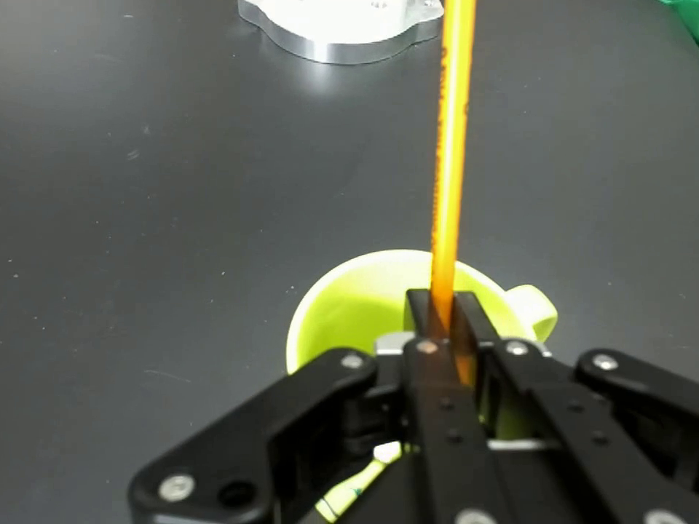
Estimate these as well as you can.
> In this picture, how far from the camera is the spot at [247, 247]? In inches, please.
About 12.8 inches.
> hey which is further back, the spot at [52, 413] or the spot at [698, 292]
The spot at [698, 292].
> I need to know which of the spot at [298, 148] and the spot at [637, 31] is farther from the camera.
The spot at [637, 31].
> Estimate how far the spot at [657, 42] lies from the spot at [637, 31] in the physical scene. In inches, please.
About 0.9 inches.
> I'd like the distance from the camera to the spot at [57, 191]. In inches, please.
About 13.5 inches.
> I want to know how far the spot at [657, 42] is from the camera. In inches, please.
About 20.5 inches.
